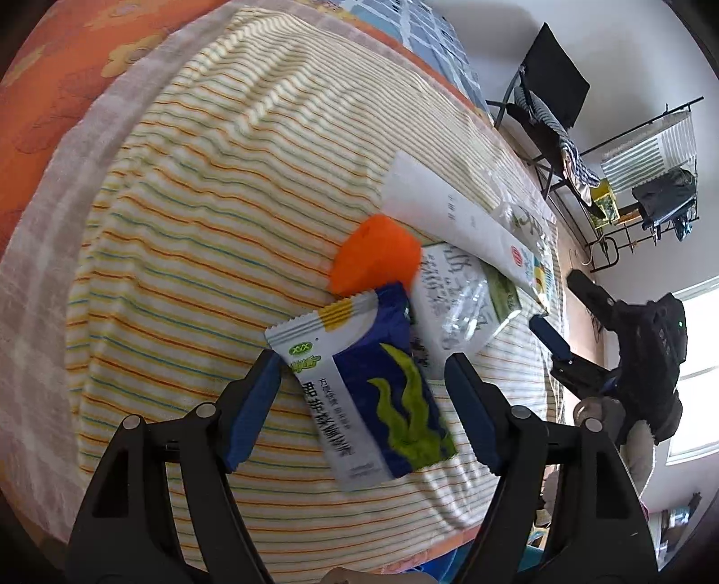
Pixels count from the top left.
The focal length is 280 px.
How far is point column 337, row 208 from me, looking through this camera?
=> approximately 6.2 inches
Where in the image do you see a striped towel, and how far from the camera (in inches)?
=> column 189, row 216, 4.3 inches
